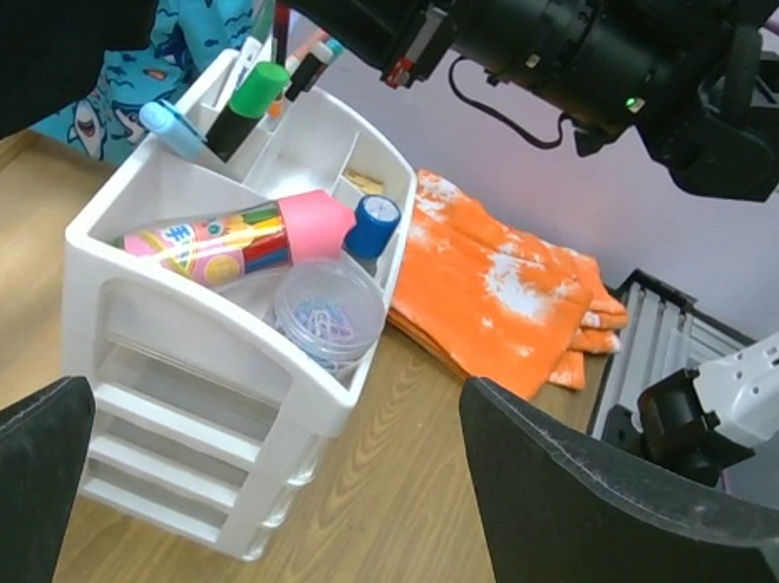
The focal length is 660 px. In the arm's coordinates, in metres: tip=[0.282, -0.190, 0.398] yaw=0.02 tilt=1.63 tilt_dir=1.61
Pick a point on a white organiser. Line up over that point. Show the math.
White organiser: pixel (218, 419)
Spot straight below the gripper: below the picture
Offset right in the picture ≈ 0.012 m
Offset up in the picture ≈ 0.142 m
Picture right, in the arm's axes = (cos(yaw), sin(yaw)) = (cos(0.02), sin(0.02)) = (1.000, 0.020)
Picture up, in the arm's axes = (-sin(yaw), cos(yaw)) = (-0.020, 1.000)
Move = offset right × picture right + offset up × picture up = 0.012 × (1.000, 0.020) + 0.142 × (-0.020, 1.000) = (0.009, 0.142) m
New position = tip + move = (0.282, -0.190) + (0.009, 0.142) = (0.291, -0.048) m
Length of the move = √(0.009² + 0.142²) = 0.142 m
Already lined up (within 0.02 m)? 0.142 ≥ 0.02, so no
